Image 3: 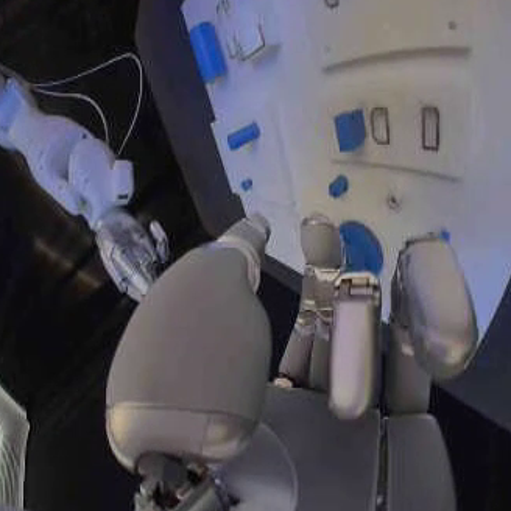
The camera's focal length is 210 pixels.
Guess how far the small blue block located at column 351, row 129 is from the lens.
5.2 inches.

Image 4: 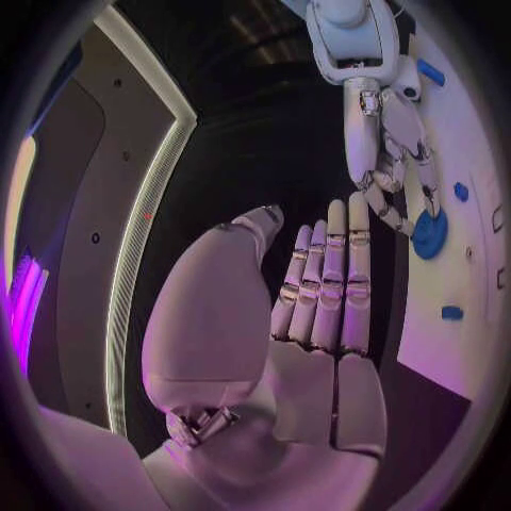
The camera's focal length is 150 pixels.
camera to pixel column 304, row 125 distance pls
29.0 inches.

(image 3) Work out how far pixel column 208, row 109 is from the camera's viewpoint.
12.5 inches.

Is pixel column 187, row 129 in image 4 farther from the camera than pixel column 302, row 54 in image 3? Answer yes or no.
Yes.

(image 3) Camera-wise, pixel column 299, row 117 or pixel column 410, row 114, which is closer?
Pixel column 410, row 114.

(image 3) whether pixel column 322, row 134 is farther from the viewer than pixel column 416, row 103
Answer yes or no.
Yes.

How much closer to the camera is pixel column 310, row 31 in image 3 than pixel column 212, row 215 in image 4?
27.3 inches.

